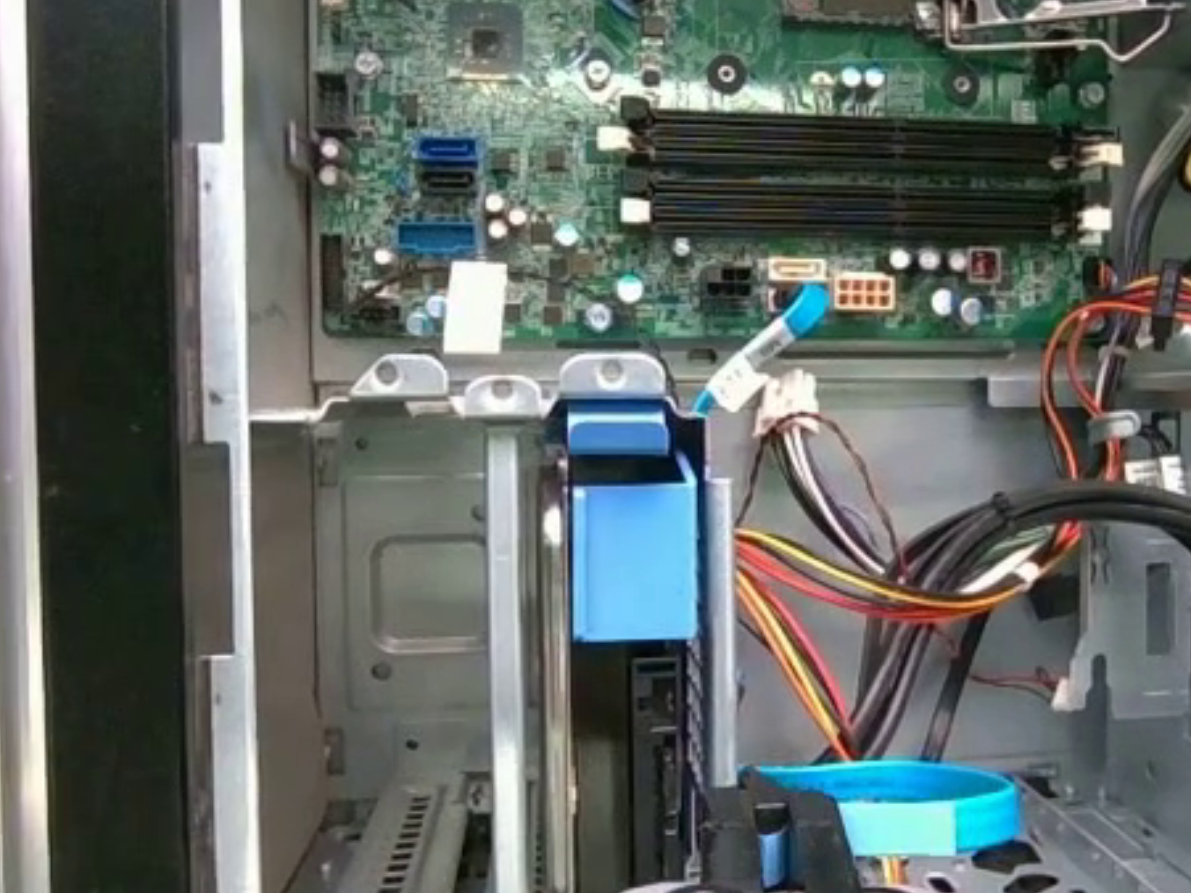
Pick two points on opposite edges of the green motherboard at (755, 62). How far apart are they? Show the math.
Physical size ≈ 24.4 cm
Edges: (318, 62), (1105, 62)
Size in the image = 1105 − 318 = 787 px
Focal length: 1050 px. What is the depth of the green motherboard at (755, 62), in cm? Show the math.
Distance = focal length × physical size ÷ size in the image = 1050 × 24.4 ÷ 787 = 32.6 cm
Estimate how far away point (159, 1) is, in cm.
14.7
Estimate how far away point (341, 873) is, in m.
0.264
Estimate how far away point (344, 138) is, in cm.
30.3
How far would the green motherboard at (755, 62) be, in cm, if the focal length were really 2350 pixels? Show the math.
Distance = focal length × physical size ÷ size in the image = 2350 × 24.4 ÷ 787 = 72.9 cm
